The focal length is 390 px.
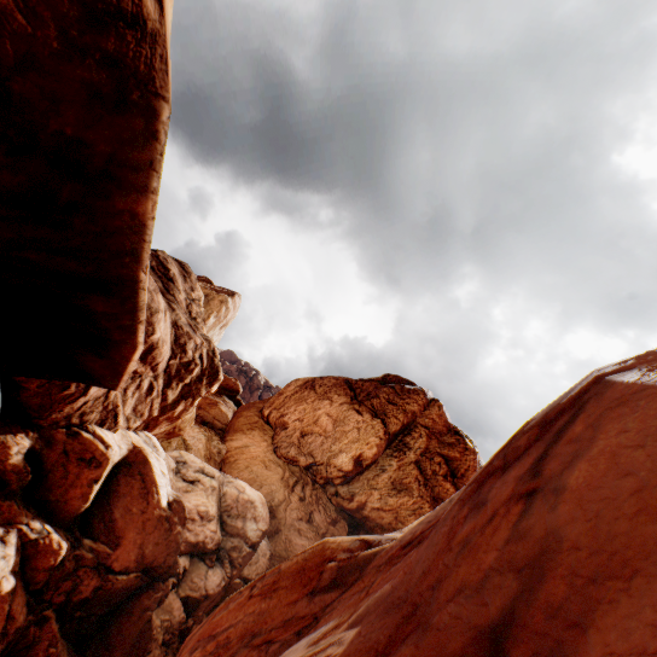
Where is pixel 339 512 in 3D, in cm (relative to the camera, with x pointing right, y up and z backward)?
(98, -1835, -3886)

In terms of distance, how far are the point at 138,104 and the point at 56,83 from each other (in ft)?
0.71

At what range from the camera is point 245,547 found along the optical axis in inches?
1125

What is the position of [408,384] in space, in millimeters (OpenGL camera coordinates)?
(8837, -6317, -44163)

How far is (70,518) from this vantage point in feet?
47.7

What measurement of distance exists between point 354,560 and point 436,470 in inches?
1105

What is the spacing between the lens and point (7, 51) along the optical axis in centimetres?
86

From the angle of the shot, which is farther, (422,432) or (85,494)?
(422,432)

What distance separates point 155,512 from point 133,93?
19004 millimetres

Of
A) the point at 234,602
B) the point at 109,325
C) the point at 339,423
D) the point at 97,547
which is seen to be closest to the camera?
the point at 109,325

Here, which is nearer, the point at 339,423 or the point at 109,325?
the point at 109,325

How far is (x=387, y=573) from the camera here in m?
5.92

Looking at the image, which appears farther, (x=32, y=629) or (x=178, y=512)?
(x=178, y=512)

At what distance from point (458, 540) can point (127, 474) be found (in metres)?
17.5

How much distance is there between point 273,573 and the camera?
8891 millimetres

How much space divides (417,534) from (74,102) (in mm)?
7668

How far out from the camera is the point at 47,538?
13241mm

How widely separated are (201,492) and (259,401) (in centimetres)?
1694

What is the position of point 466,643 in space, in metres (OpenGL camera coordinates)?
(0.84, -1.93, -2.45)

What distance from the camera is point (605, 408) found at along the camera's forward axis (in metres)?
3.22

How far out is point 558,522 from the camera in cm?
263

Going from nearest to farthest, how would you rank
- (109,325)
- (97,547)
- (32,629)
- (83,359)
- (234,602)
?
(109,325), (83,359), (234,602), (32,629), (97,547)

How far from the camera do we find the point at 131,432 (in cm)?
1889
